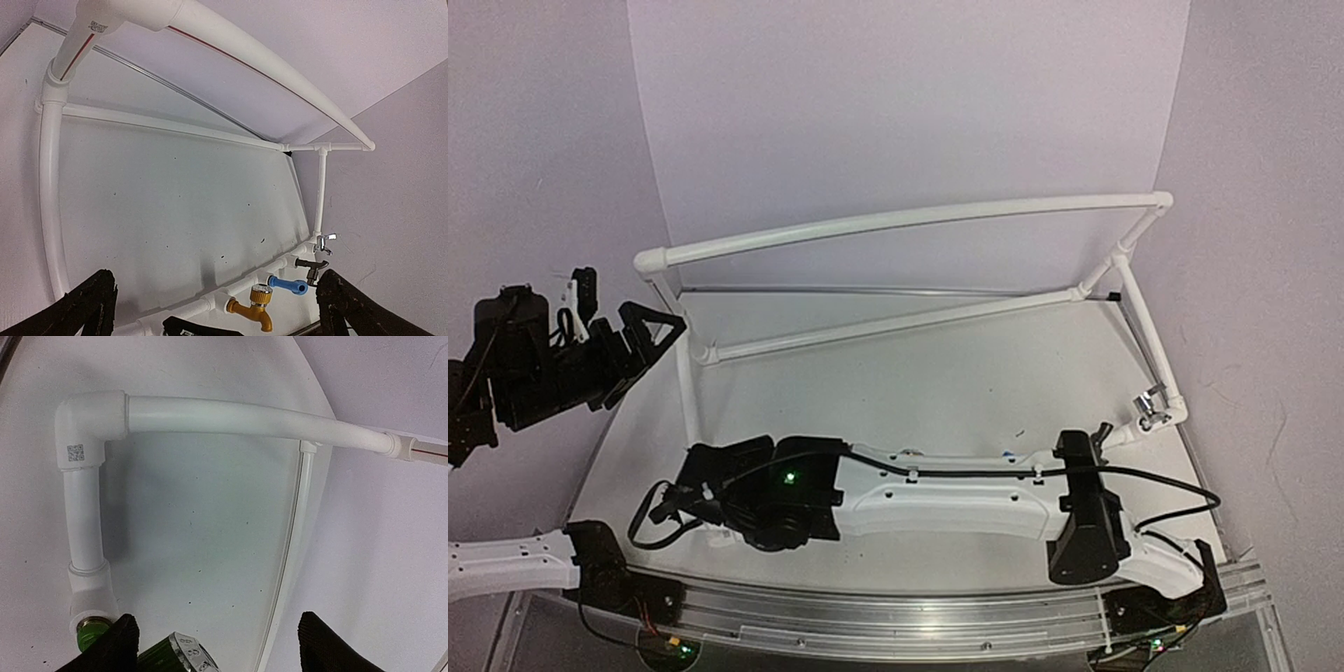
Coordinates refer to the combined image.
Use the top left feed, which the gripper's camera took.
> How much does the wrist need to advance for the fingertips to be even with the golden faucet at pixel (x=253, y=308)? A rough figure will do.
6 inches.
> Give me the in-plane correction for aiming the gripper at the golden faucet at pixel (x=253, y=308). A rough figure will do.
Right 2 inches, down 12 inches.
